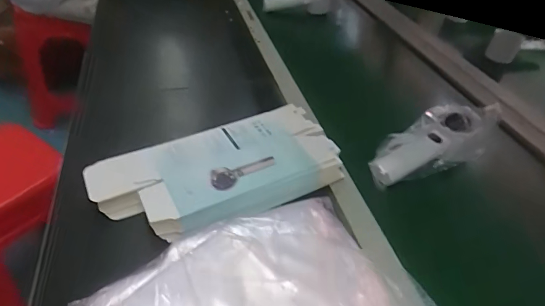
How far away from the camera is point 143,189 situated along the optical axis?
1.263ft

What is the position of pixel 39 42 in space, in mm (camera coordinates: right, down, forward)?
(-783, -371, 1231)

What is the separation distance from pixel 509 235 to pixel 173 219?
0.672 meters

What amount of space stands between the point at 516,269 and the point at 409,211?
0.267 metres

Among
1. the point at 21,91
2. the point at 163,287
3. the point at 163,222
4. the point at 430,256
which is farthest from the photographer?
the point at 21,91

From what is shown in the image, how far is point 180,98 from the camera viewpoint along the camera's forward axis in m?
1.124

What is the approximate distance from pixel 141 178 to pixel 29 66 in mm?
1204

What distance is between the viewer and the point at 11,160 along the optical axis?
0.768 m

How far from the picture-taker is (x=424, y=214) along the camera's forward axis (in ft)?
2.322

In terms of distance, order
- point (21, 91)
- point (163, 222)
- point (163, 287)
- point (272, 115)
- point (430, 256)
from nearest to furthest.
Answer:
point (163, 287) → point (163, 222) → point (272, 115) → point (430, 256) → point (21, 91)

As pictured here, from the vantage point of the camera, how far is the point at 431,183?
662 mm

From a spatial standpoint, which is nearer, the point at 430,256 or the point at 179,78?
the point at 430,256

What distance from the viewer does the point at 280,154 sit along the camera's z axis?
1.391 feet

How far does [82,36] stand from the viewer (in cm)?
110.1

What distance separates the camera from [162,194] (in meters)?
0.382

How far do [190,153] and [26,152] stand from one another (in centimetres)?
56.4

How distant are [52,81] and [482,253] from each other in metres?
1.354

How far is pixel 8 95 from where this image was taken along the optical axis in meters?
1.401

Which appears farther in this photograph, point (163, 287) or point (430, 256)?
point (430, 256)

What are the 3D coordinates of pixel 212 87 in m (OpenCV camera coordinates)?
(-0.155, -0.169, 0.941)

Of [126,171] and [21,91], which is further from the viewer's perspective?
[21,91]

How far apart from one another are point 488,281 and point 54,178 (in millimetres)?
935

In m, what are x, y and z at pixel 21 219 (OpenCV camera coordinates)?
(-0.514, 0.136, 0.750)
